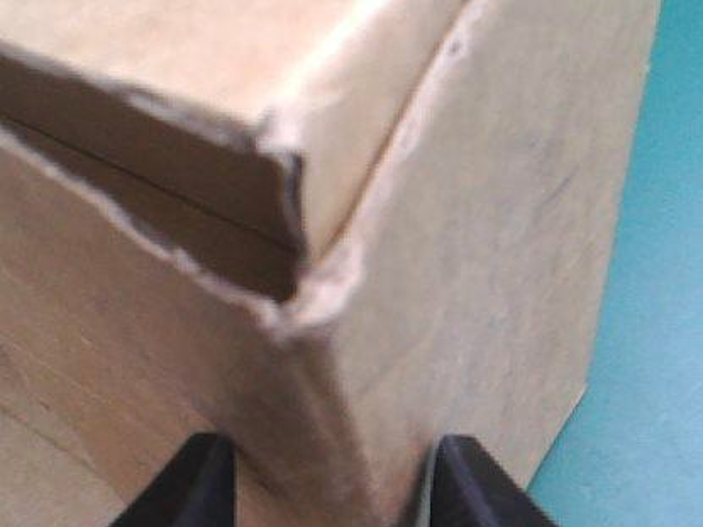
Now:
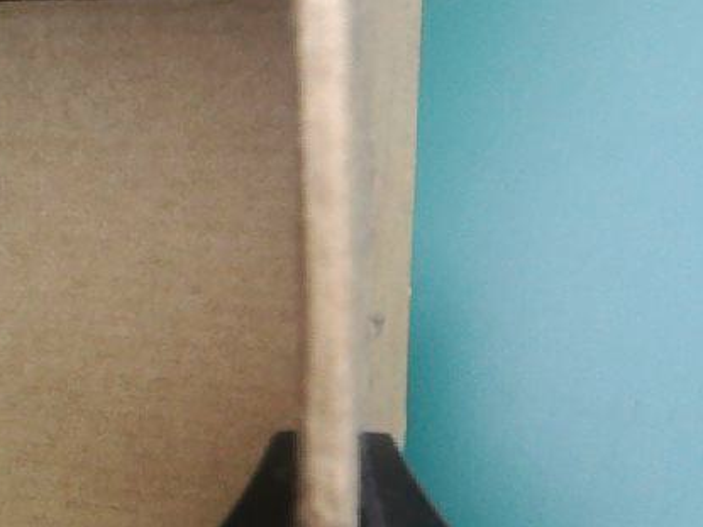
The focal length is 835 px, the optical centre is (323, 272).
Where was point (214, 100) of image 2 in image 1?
out of view
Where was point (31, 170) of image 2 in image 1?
out of view
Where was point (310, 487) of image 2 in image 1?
moved
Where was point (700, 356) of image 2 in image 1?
out of view
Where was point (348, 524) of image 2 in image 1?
moved
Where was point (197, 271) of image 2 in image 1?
out of view
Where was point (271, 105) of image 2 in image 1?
out of view
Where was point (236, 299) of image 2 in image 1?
out of view
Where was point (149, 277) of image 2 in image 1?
out of view
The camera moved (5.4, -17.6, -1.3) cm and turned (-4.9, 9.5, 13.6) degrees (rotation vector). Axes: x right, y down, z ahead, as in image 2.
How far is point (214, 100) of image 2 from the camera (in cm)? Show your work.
In image 1: out of view, so can't triangulate
Estimated depth ≈ 20.4 cm
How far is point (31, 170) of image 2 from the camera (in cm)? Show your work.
In image 1: out of view, so can't triangulate
Estimated depth ≈ 21.4 cm
